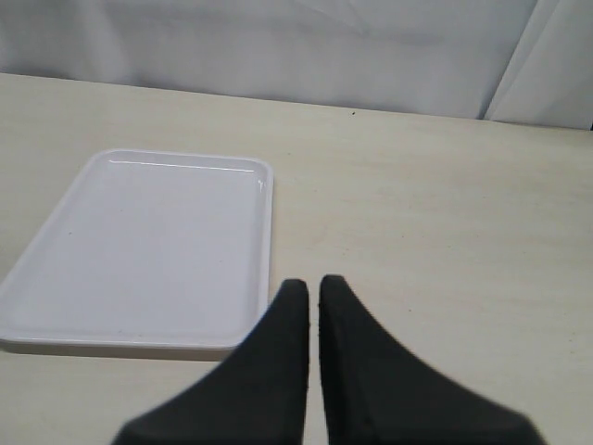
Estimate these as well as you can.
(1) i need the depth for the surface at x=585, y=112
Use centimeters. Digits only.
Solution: 72.0
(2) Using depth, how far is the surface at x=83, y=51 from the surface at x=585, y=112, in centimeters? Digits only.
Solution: 78.3
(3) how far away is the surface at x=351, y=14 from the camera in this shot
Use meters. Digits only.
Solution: 0.663
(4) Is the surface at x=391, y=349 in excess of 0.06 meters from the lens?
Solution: yes
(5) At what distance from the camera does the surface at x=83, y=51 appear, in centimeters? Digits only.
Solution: 70.9
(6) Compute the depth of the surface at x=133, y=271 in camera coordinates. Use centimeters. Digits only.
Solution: 38.7
